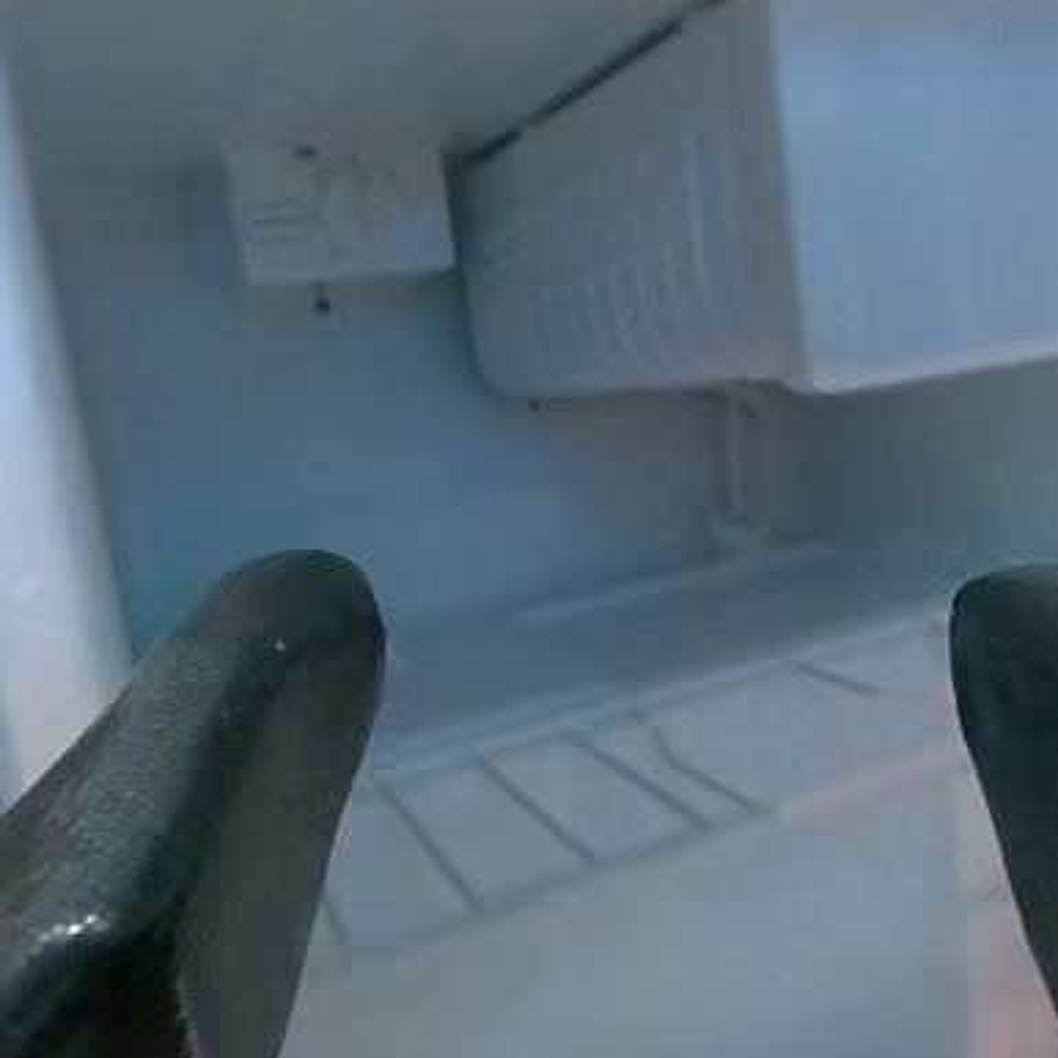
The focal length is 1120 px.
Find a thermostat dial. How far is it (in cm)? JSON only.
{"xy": [339, 212], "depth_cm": 42.5}
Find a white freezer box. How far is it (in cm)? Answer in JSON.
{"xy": [902, 163], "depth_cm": 28.8}
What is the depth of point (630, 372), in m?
0.367
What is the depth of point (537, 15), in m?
0.295
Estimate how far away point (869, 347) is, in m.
0.291
